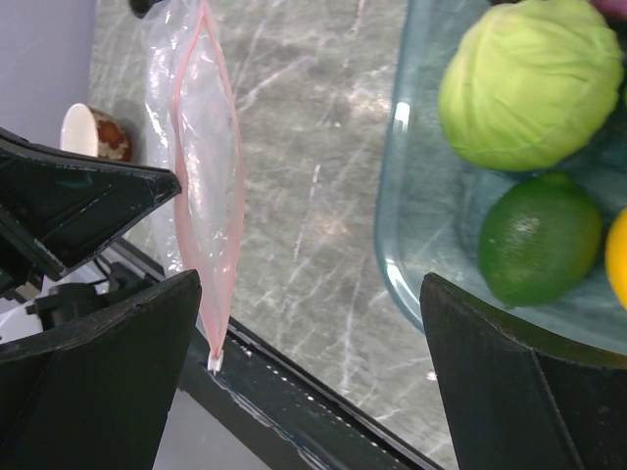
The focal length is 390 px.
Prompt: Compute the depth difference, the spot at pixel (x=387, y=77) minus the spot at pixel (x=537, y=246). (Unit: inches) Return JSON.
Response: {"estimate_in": 4.4}

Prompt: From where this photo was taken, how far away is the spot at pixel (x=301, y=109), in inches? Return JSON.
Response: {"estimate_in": 15.5}

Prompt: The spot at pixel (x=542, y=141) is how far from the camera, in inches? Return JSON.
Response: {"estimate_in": 8.2}

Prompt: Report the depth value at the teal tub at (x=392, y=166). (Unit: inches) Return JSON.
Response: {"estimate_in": 10.1}

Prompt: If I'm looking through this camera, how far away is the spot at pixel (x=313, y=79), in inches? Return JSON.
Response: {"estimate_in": 15.0}

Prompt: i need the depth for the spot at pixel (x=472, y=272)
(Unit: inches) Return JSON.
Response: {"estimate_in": 12.1}

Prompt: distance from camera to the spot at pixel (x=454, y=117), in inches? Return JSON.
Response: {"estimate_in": 9.1}

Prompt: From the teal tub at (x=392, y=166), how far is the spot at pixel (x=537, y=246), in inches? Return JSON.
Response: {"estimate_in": 4.0}

